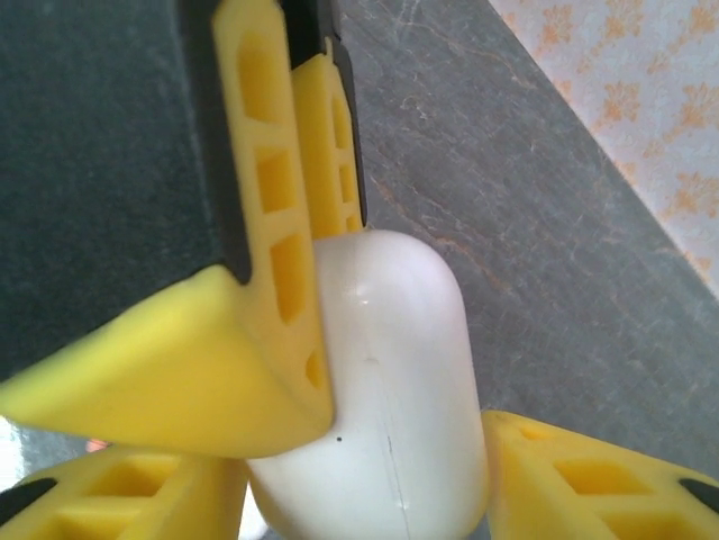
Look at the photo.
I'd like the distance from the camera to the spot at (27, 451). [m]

It's about 0.282 metres away.

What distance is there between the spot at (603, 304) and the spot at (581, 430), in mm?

Around 134 millimetres, point to point.

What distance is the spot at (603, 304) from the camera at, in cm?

44.3 centimetres from the camera.

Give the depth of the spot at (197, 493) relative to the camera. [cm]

Depth: 6.7 centimetres.

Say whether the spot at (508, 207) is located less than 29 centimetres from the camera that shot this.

No

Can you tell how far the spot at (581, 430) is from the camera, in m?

0.377 metres, roughly.

